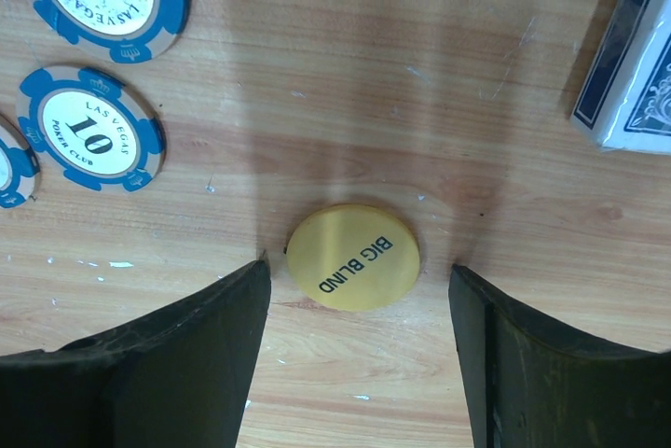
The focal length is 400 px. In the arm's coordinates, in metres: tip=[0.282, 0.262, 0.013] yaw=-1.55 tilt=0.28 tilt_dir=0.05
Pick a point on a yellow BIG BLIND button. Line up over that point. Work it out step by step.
Yellow BIG BLIND button: pixel (353, 259)
Where the gripper would land: (357, 270)
Gap right in the picture ≈ -0.001 m
Gap up in the picture ≈ 0.009 m
Picture right, in the arm's axes = (cos(yaw), sin(yaw)) = (cos(-1.55), sin(-1.55)) = (0.021, -1.000)
Picture up, in the arm's axes = (-sin(yaw), cos(yaw)) = (1.000, 0.021)
Move = gap right × picture right + gap up × picture up = -0.001 × (0.021, -1.000) + 0.009 × (1.000, 0.021) = (0.009, 0.001) m
Goal = tip + move = (0.282, 0.262) + (0.009, 0.001) = (0.291, 0.263) m
Distance to move = √(0.009² + 0.001²) = 0.009 m
Lined up already (within 0.02 m)? 0.009 < 0.02, so yes
